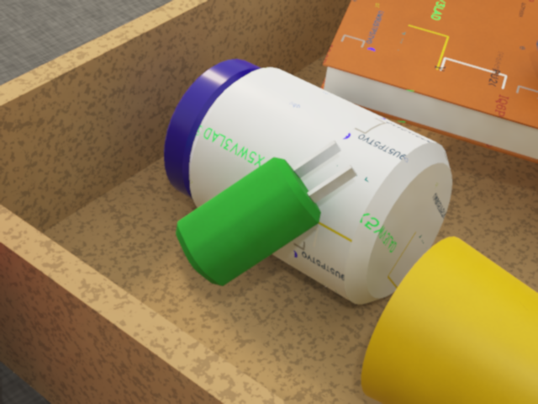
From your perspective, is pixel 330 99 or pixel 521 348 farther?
pixel 330 99

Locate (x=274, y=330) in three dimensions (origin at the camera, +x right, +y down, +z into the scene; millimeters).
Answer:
(2, 51, 366)

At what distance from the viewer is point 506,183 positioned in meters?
0.44

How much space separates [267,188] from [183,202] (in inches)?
4.45

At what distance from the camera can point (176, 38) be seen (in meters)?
0.42

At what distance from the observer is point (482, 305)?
0.29m

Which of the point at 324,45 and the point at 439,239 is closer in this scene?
the point at 439,239

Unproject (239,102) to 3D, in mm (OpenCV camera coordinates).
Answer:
(-12, -40, 368)

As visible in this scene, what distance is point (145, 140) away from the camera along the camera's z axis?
0.44 m

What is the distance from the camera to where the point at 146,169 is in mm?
444

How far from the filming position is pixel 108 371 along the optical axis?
0.29m

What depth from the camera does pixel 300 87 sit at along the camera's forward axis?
14.74 inches

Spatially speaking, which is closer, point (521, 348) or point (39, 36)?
point (521, 348)

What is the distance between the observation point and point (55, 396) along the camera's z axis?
1.096 feet

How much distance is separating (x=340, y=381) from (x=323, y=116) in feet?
0.34

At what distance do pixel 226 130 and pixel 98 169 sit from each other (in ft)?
0.27

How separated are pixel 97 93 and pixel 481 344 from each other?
20.0cm
